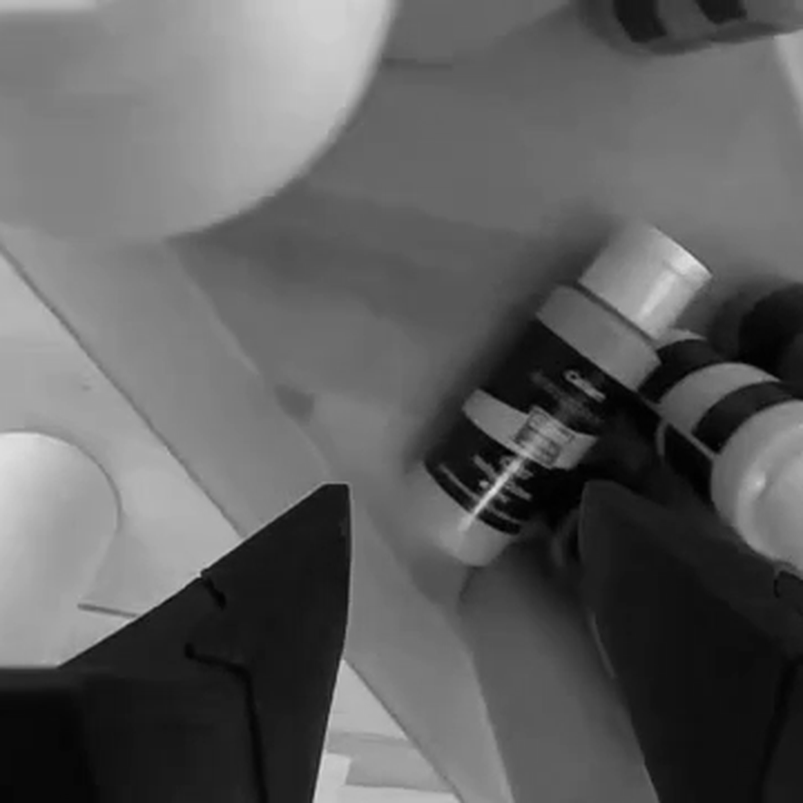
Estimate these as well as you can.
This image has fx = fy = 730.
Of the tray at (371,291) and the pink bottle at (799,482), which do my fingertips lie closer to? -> the pink bottle
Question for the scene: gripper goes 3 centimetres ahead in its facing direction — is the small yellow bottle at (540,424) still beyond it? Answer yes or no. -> yes
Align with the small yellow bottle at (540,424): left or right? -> right
